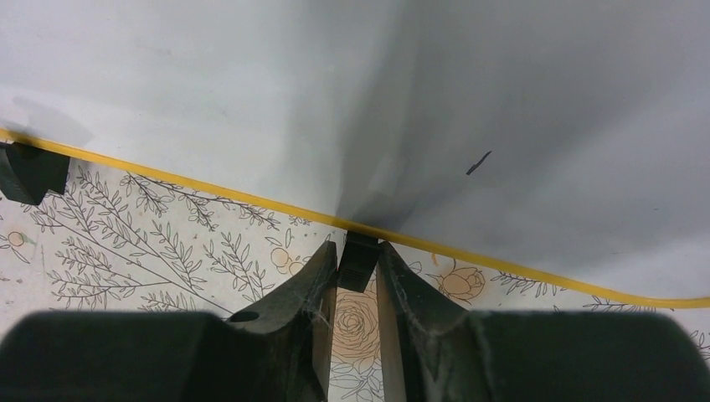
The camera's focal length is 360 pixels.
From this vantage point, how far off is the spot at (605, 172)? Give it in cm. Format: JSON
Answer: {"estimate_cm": 13.7}
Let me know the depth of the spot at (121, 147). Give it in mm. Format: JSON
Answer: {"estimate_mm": 154}
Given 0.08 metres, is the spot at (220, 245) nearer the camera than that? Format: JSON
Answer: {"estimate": false}
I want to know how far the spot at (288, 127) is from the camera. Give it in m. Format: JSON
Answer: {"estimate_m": 0.140}
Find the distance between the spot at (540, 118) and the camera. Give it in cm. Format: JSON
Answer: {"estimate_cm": 12.9}
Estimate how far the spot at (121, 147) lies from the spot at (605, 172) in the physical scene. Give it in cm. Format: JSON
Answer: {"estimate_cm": 19.7}
